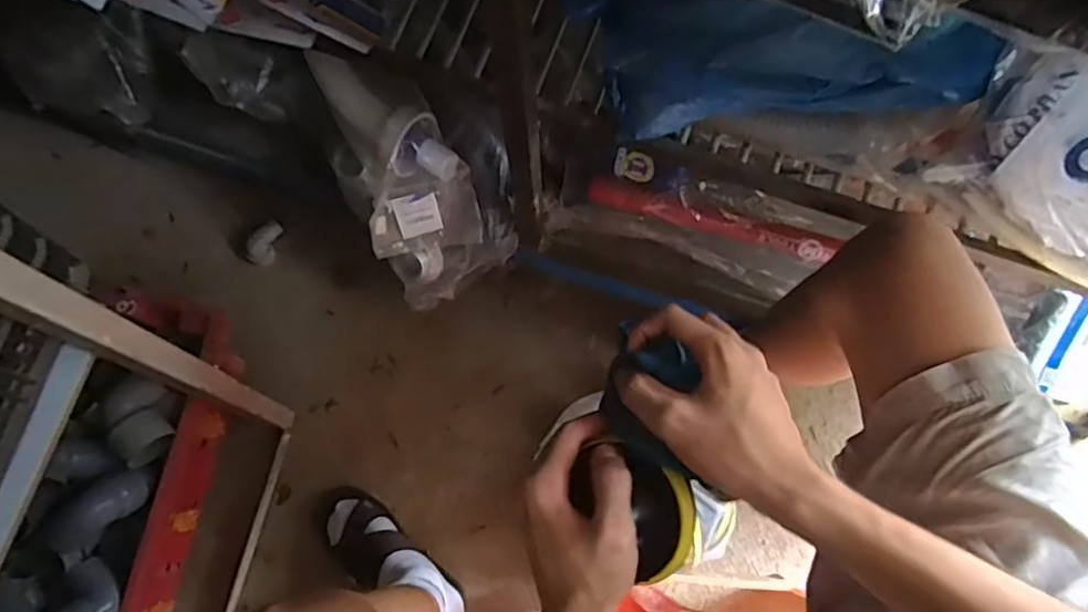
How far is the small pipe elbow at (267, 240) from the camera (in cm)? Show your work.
Endpoints: (269, 221), (268, 266)
Physical size ≈ 7.0 cm
Apparent size = √((269 - 268)² + (266 - 221)²) = 45 px
Focal length ≈ 660 px
Depth = focal length · physical size / apparent size = 660 · 7.0 / 45 = 102.7 cm
